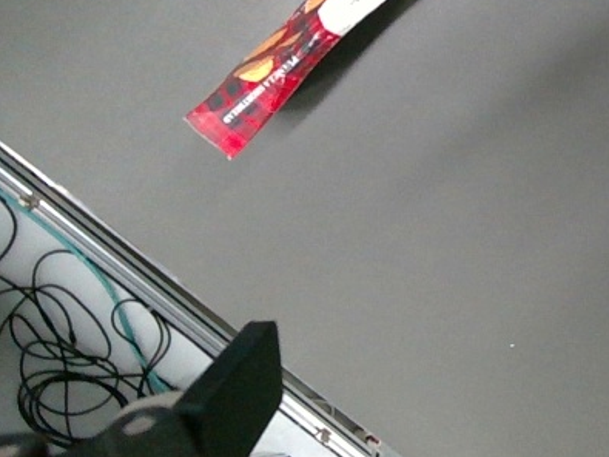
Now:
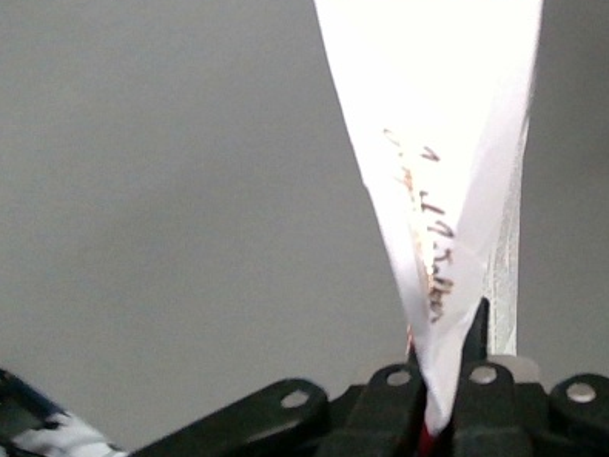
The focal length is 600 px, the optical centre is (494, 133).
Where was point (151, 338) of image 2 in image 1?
[379, 289]
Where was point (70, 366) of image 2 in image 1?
[297, 325]
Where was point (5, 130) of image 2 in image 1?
[235, 55]
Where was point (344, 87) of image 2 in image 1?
moved
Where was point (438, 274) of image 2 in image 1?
moved
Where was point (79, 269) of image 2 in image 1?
[306, 212]
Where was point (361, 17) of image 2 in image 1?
moved
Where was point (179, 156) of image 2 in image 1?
[409, 69]
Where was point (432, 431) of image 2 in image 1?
on the gripper
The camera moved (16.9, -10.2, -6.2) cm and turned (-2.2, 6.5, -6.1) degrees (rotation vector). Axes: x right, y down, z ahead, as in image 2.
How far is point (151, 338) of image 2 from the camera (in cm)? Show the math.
Same point in image 1: (379, 289)
Lens distortion: small
With the camera's turn undone = (379, 289) rotated by (2.2, -6.5, 6.1) degrees = (293, 252)
Parallax in x = 293 - 151 = 142 px
Pixels from centre = 293 - 494 = -201 px
Depth = (focal length * move right - pixels from centre * move ahead) / parallax = (600 * 16.9 - (-201) * (-6.2)) / 142 = (10140 - 1246.2) / 142 = 8893.8 / 142 = 62.6 cm
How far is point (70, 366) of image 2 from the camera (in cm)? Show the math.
Same point in image 1: (297, 325)
Lens distortion: small
With the camera's turn undone = (297, 325) rotated by (2.2, -6.5, 6.1) degrees = (202, 282)
Parallax in x = 202 - 70 = 132 px
Pixels from centre = 202 - 494 = -292 px
Depth = (focal length * move right - pixels from centre * move ahead) / parallax = (600 * 16.9 - (-292) * (-6.2)) / 132 = (10140 - 1810.4) / 132 = 8329.6 / 132 = 63.1 cm
